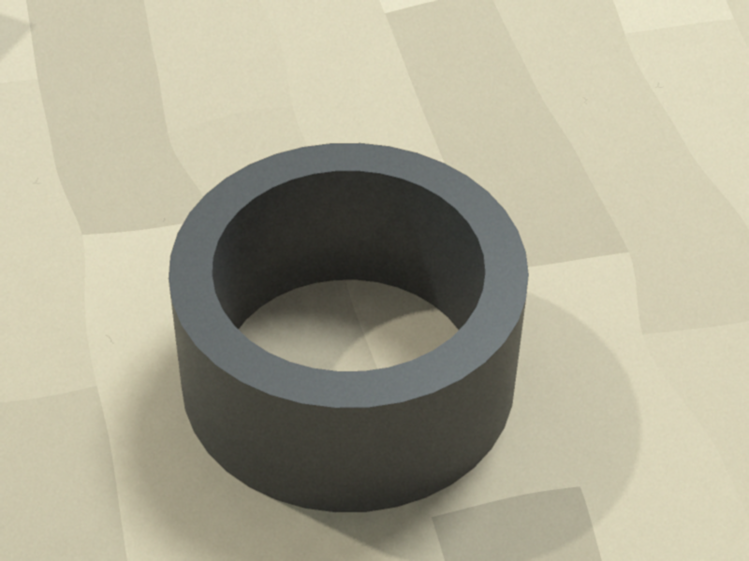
[request] Kindly provide the distance between pixel (474, 234) and pixel (257, 282). Measure in cm. Number only.
[reply] 7.4
[request] How far back from the lens is pixel (474, 234) (cm)? Number only.
[reply] 45.5
[request] Give me the depth of pixel (366, 122). Measure in cm. Number only.
[reply] 55.6
[request] How far back from the lens is pixel (257, 282) (cm)? Number only.
[reply] 48.8
[request] Is pixel (523, 267) less than 20 cm away from where the picture was taken?
[reply] no
[request] distance from pixel (275, 257) to pixel (366, 122) (cm)? Number only.
[reply] 8.8
